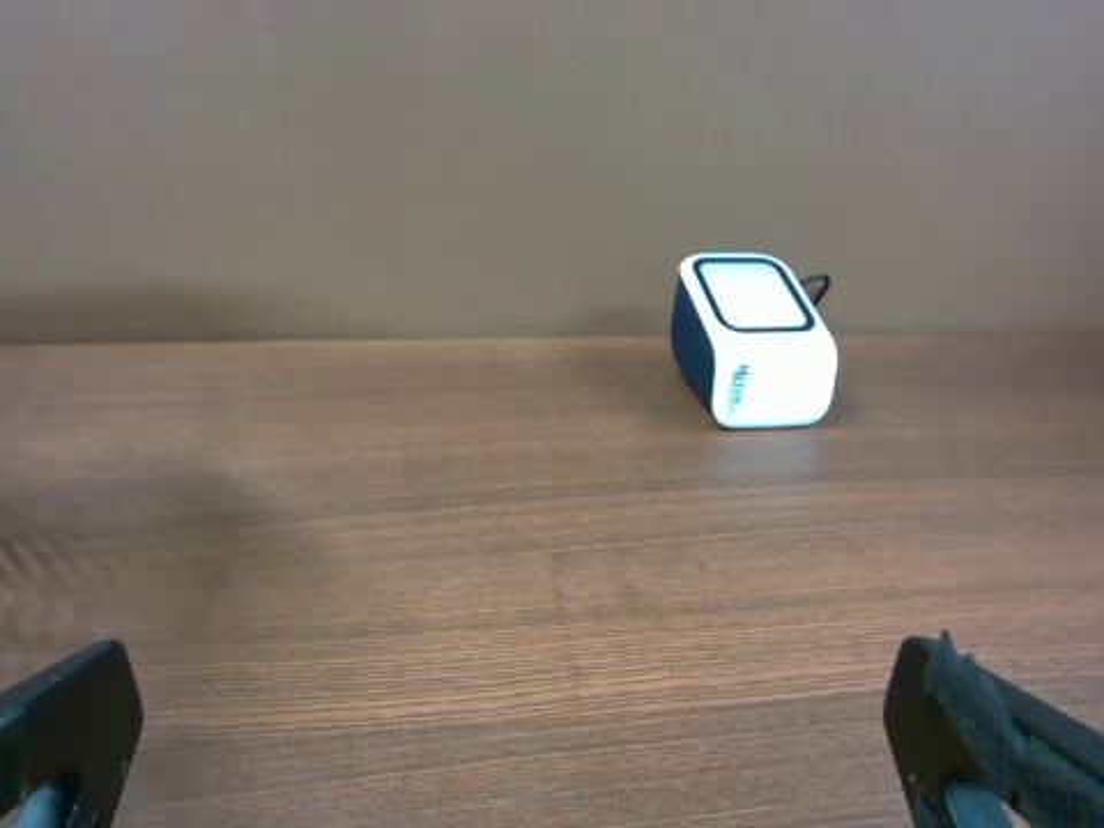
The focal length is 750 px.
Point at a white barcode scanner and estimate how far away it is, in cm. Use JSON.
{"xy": [748, 332], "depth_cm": 50.3}
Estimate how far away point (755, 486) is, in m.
0.455
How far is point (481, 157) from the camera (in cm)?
57.6
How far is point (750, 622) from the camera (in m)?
0.354
